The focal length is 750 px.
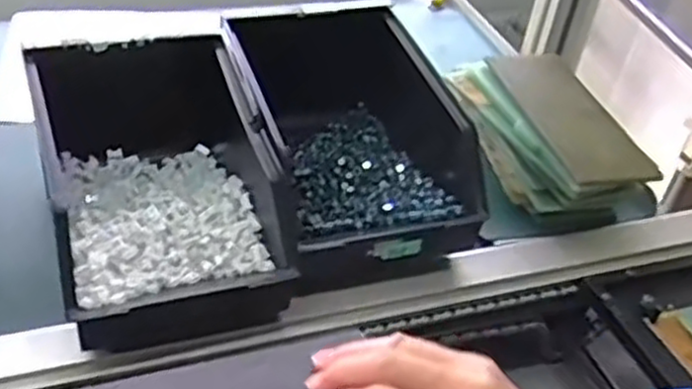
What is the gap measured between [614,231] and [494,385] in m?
0.342

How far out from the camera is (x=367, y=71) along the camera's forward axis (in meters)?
0.714

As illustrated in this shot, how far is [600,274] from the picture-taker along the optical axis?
2.045 ft

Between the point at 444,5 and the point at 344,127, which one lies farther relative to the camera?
the point at 444,5

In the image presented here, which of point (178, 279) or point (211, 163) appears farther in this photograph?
point (211, 163)

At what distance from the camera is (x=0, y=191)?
24.63 inches

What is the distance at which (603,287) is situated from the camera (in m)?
0.601

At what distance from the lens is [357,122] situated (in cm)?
72.5

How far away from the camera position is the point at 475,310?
59.4 centimetres

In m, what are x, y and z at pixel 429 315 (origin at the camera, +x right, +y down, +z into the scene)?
(0.064, 0.093, 0.581)

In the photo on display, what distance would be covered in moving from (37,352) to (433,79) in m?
0.361

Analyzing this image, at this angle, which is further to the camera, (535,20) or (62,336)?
(535,20)

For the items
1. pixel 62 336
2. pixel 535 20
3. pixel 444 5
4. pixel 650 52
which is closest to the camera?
pixel 62 336

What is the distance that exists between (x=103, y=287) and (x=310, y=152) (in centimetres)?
25.0

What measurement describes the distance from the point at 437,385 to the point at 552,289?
274mm

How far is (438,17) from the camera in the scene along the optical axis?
968mm

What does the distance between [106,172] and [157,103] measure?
7.3 centimetres

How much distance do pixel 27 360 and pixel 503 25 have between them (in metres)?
0.654

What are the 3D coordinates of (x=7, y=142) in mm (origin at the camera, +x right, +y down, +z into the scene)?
(-300, -47, 659)

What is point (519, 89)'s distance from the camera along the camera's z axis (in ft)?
2.241

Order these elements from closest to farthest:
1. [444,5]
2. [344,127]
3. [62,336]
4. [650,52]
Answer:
[62,336] → [344,127] → [444,5] → [650,52]

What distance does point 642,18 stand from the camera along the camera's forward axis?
1.494 meters

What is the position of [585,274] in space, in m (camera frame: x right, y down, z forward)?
(0.195, 0.065, 0.619)
